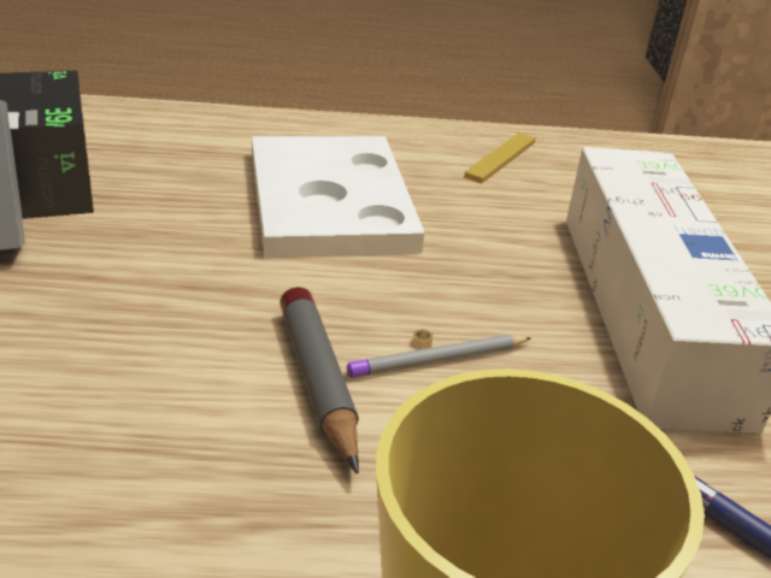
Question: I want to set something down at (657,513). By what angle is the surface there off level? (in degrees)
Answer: 83°.

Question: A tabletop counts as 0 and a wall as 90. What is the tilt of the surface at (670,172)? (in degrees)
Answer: 0°.

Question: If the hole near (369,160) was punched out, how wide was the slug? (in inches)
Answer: 1 inch.

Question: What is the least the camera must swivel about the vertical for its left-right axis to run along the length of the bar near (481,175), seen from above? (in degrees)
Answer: 57°.

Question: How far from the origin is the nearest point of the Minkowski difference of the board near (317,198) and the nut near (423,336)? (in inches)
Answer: 3 inches.

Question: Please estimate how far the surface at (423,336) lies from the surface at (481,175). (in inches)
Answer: 7 inches.

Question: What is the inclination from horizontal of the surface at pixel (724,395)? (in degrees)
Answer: 90°.

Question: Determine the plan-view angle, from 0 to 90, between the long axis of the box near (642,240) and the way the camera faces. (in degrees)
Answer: 4°.

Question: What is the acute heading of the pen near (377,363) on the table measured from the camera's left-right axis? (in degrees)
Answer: 21°.

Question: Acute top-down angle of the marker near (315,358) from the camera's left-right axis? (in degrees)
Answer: 74°.

